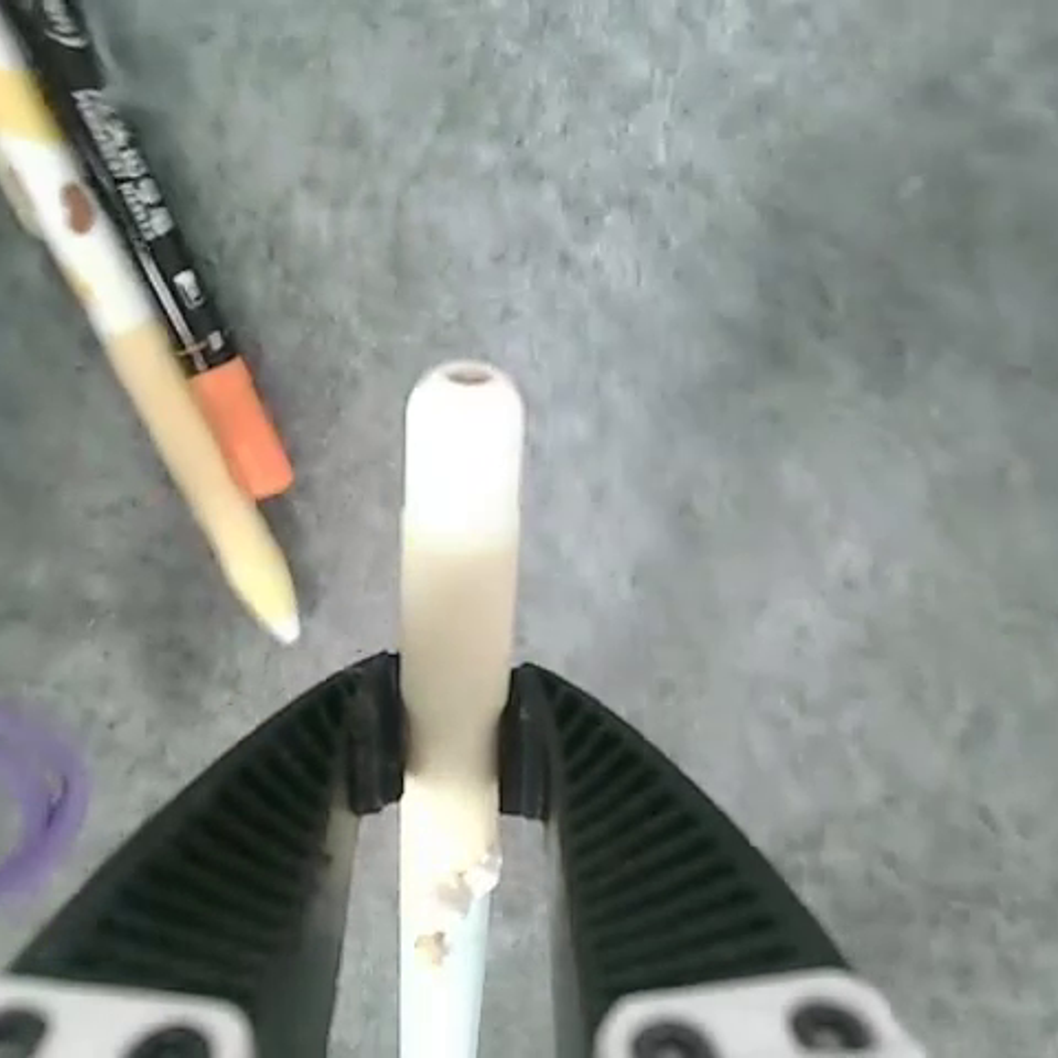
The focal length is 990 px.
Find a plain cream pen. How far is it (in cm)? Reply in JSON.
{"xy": [461, 523], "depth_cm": 11.3}
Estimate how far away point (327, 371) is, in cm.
18.9
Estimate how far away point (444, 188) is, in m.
0.178
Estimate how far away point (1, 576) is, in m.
0.204
